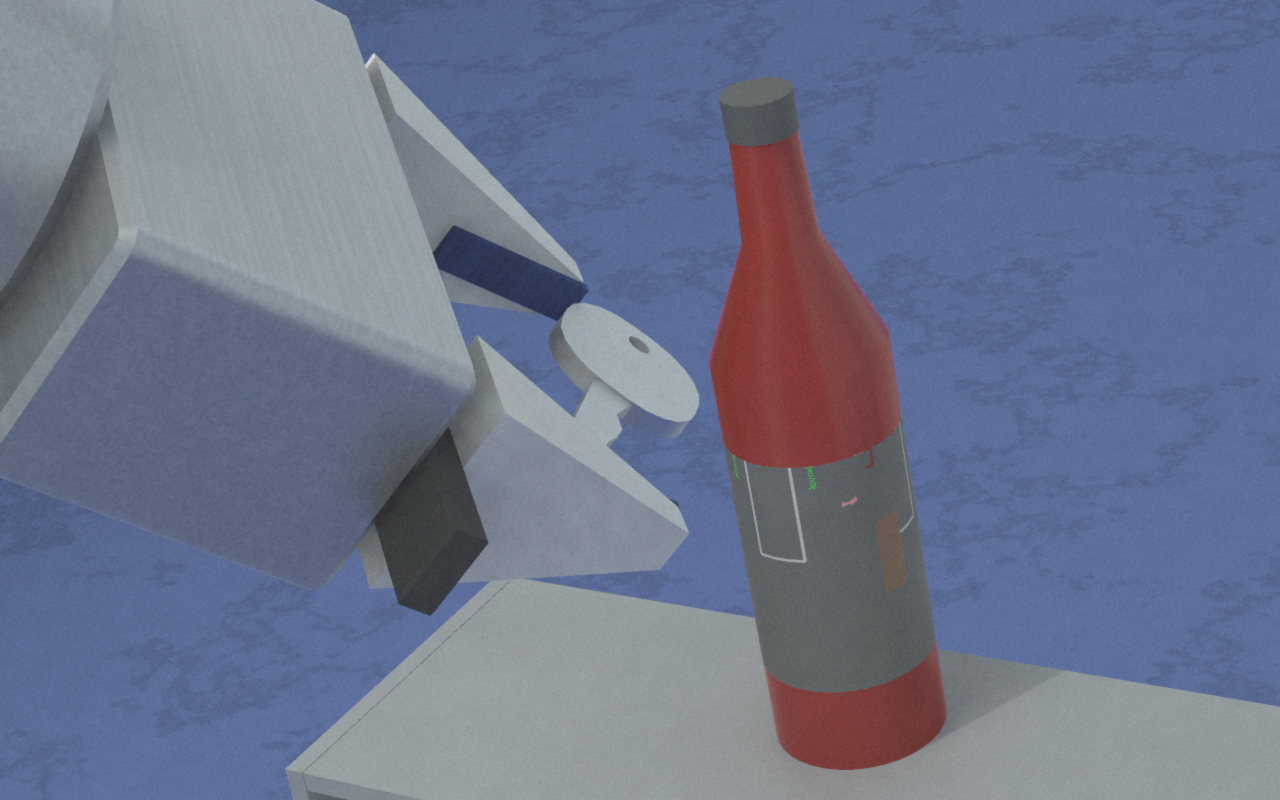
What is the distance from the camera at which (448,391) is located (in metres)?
0.398

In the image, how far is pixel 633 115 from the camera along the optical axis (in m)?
3.610

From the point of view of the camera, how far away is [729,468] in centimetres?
129.1

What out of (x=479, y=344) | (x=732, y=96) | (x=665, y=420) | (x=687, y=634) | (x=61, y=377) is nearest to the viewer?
(x=61, y=377)

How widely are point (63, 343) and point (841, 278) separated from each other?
888 mm

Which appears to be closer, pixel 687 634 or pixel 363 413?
pixel 363 413

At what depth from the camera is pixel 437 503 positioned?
0.399m

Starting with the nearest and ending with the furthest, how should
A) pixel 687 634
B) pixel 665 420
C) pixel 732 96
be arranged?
pixel 665 420
pixel 732 96
pixel 687 634

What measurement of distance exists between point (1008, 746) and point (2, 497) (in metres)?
1.849

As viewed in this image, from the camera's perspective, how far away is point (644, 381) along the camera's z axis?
480 millimetres

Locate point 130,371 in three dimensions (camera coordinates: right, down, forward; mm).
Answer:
(-63, -4, 383)

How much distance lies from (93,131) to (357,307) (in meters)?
0.040

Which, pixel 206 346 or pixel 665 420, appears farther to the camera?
pixel 665 420

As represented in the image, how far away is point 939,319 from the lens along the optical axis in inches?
117.61

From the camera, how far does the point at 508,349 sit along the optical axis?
3.097m

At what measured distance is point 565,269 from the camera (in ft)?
1.599

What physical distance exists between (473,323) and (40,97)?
2.787m

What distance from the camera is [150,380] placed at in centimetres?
38.4

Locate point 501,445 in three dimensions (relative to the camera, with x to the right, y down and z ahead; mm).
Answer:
(-18, 6, 409)

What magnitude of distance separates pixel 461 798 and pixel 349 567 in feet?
4.599

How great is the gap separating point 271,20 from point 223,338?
8.1 centimetres

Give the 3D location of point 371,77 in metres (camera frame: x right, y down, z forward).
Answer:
(-0.041, -0.050, 0.472)
